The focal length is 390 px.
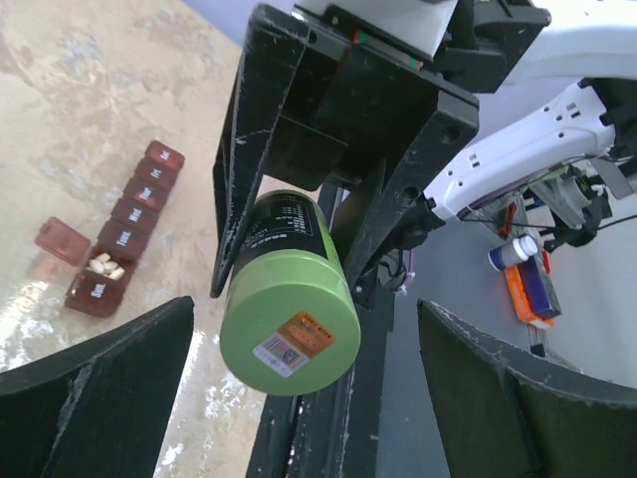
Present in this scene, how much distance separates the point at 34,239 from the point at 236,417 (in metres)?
0.240

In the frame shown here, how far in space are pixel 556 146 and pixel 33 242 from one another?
0.502 m

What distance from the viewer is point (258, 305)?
0.126 meters

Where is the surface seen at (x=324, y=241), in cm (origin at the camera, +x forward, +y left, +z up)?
(16.4, 0.0, 0.0)

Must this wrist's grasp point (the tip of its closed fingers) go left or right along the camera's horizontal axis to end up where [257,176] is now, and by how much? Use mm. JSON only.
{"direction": "left", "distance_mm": 21}

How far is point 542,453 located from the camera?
0.209 feet

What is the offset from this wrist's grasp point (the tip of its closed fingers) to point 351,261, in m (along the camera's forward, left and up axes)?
(0.036, -0.021, 0.015)

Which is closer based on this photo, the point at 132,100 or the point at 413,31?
the point at 413,31

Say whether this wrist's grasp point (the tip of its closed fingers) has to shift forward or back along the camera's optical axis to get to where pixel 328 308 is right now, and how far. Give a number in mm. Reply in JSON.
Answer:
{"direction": "back", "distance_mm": 19}

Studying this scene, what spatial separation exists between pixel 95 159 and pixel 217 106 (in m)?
0.200

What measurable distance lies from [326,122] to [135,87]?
387 millimetres

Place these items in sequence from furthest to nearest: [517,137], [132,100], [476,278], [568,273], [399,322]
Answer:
1. [568,273]
2. [476,278]
3. [399,322]
4. [132,100]
5. [517,137]

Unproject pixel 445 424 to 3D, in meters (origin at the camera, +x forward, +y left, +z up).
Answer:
(0.112, -0.035, -0.053)

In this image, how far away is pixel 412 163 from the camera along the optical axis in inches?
6.65

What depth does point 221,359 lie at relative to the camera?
1.262 ft

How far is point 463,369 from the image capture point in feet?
0.323

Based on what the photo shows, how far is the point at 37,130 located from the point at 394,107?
369 millimetres

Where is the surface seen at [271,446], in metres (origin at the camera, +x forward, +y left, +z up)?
(0.377, 0.053, -0.200)

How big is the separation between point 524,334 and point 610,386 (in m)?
0.815

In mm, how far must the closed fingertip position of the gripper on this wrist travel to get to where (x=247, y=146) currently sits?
70

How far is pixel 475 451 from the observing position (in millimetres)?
91

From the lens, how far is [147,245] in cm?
38.9

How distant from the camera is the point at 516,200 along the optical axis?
101.8cm

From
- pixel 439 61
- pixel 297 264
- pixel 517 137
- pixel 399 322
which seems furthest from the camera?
pixel 399 322

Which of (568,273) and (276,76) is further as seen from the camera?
(568,273)

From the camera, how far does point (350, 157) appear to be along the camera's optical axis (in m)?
0.201

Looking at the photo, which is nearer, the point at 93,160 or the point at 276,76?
the point at 276,76
